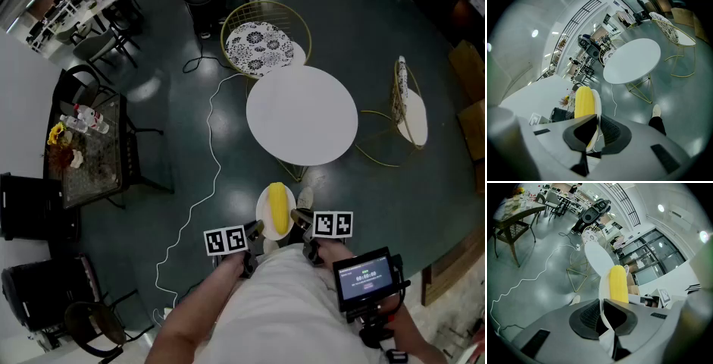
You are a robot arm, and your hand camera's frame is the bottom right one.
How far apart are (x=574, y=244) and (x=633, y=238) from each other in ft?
15.291

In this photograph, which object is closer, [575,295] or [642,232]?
[575,295]

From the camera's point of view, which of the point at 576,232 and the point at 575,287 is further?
the point at 576,232

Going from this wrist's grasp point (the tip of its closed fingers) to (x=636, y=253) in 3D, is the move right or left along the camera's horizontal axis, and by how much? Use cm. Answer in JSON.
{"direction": "right", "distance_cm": 278.3}

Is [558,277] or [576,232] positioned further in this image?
[576,232]

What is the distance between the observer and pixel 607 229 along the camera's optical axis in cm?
501.7

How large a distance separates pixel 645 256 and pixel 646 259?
0.679 feet

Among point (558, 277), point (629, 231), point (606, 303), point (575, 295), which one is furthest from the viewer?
point (629, 231)

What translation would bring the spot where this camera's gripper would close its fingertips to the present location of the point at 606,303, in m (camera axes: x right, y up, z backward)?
(0.003, -0.005, 0.017)

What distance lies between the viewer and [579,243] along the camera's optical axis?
54.81 inches

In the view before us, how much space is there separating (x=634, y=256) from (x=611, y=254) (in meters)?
1.870

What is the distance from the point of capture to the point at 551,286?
576mm

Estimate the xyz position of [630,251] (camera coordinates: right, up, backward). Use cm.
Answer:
(245.4, 180.1, -392.3)

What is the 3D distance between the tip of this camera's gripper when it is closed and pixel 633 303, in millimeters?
110

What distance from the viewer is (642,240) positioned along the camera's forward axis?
3283 millimetres

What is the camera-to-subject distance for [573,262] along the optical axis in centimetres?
101.2

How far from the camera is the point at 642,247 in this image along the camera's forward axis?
3316 millimetres

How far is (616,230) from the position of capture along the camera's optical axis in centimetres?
427.5

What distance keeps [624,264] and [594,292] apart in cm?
369.2

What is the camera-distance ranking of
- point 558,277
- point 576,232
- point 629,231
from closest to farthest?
1. point 558,277
2. point 576,232
3. point 629,231

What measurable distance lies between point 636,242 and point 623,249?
4.340 ft

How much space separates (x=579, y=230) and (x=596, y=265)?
205.7cm

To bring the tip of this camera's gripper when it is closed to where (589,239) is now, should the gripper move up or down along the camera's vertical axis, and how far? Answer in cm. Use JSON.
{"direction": "up", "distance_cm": 63.8}

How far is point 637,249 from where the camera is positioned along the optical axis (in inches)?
139.35

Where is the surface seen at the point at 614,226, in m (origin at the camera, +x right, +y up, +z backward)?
(1.404, 5.052, -4.586)

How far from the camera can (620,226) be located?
4402mm

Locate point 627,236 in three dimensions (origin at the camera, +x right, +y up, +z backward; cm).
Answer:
(234.1, 316.8, -385.9)
